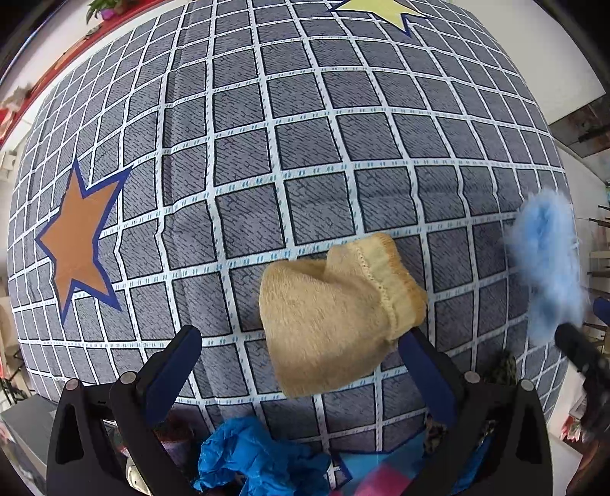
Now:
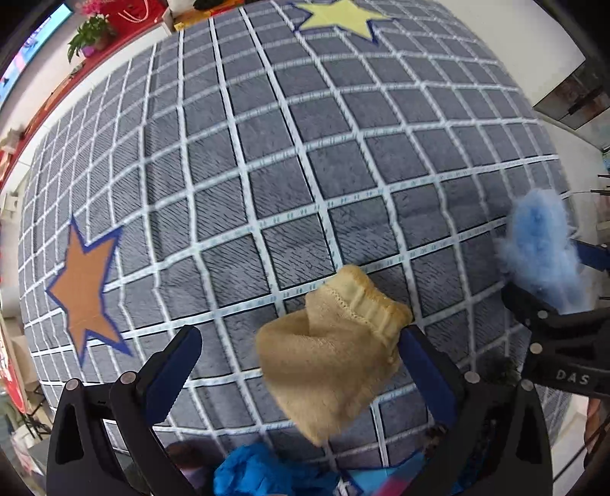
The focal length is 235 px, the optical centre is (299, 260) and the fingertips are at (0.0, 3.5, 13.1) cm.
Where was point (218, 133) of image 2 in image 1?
[247, 87]
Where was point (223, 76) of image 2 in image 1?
[257, 39]
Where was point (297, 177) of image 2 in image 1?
[326, 136]
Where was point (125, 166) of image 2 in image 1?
[142, 110]
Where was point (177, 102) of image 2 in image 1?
[207, 56]
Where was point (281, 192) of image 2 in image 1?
[309, 148]
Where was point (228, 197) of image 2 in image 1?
[252, 147]
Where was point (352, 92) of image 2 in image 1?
[384, 72]
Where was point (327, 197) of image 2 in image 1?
[354, 158]
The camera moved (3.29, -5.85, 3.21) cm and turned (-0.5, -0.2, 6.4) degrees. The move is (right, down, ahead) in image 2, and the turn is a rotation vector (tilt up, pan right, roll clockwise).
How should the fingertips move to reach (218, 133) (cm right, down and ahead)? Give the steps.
Same point in image 1: (247, 87)
Lens distortion: too large to triangulate
Depth by eye ≈ 14.2 cm
Right of the camera ≈ -5.8 cm
Down from the camera ≈ -9.0 cm
Offset = (right, down, depth) − fingertips = (-5.8, -9.0, 14.2) − (0.0, 3.5, 13.1) = (-5.8, -12.5, 1.1) cm
Between the fingers? no
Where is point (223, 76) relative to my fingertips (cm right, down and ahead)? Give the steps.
Same point in image 1: (257, 39)
Lens distortion: too large to triangulate
Depth by eye ≈ 14.4 cm
Right of the camera ≈ -6.4 cm
Down from the camera ≈ -15.4 cm
Offset = (right, down, depth) − fingertips = (-6.4, -15.4, 14.4) − (0.0, 3.5, 13.1) = (-6.4, -18.9, 1.3) cm
Between the fingers? no
